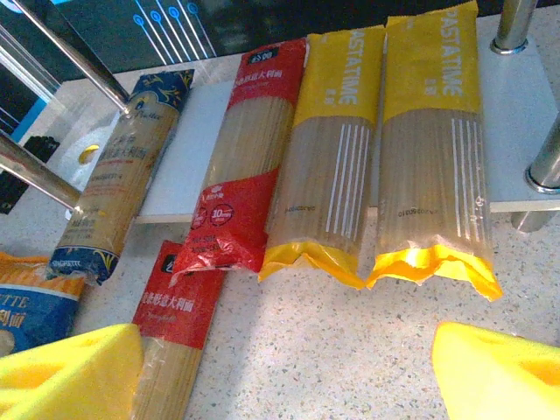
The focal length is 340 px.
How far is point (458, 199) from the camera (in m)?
0.231
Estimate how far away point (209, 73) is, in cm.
57.9
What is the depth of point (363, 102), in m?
0.311
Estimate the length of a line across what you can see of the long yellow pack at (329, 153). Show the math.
Real span: about 7.3 cm
Edge pixels: (287, 150), (370, 157)
Apparent span = sqrt((370 - 287)^2 + (157 - 150)^2) = 83 px
